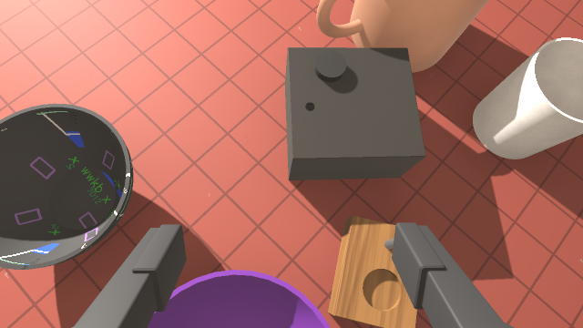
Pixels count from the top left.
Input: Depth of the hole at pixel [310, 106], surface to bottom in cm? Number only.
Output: 0.4
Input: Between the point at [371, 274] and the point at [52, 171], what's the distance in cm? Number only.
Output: 23.6
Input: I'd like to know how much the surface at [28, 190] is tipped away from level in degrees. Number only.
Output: 52
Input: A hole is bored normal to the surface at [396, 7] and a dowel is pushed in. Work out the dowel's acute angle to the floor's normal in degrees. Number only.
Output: 89
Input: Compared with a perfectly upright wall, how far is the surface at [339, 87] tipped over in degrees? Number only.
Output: 90
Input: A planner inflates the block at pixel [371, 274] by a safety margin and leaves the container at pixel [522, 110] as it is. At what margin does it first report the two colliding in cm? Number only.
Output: 10.1
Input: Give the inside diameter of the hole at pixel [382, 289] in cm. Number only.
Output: 2.6
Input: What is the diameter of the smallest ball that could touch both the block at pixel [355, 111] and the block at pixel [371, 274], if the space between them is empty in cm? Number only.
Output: 3.2
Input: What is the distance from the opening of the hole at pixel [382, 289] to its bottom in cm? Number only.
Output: 0.5
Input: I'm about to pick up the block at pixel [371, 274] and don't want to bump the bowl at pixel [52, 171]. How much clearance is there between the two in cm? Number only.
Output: 14.2
